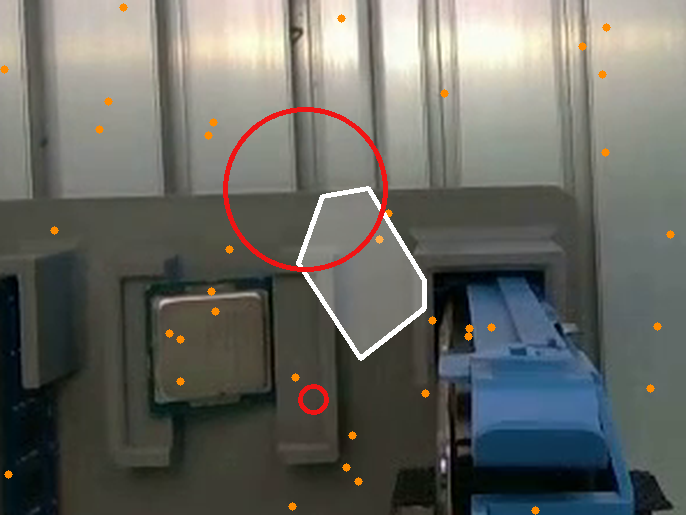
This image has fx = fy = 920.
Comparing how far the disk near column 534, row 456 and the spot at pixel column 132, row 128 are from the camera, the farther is the spot at pixel column 132, row 128.
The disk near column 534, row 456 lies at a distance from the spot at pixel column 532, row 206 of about 147 mm.
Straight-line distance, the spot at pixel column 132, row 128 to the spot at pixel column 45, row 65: 35 mm.
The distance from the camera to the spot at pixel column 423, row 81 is 269 mm.
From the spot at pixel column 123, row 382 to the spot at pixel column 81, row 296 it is 28 mm.
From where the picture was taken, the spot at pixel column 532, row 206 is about 262 mm away.
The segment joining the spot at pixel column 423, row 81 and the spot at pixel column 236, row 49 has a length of 57 mm.
